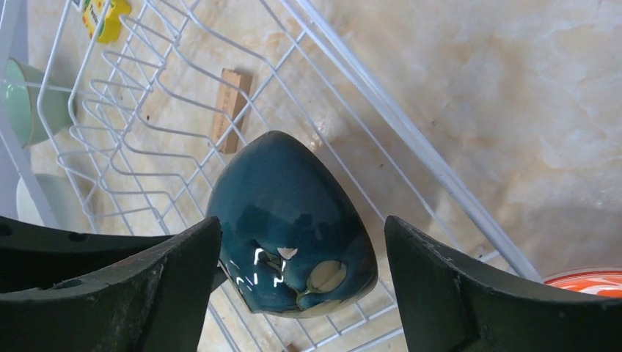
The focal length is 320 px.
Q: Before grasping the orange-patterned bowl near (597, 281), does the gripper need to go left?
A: No.
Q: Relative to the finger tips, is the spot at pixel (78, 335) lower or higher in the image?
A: Lower.
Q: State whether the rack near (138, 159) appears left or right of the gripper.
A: Left.
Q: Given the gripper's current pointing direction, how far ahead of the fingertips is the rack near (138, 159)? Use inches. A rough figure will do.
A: 8 inches.
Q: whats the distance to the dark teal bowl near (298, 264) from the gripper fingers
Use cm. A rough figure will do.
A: 2 centimetres.
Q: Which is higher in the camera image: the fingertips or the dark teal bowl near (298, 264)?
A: The fingertips.
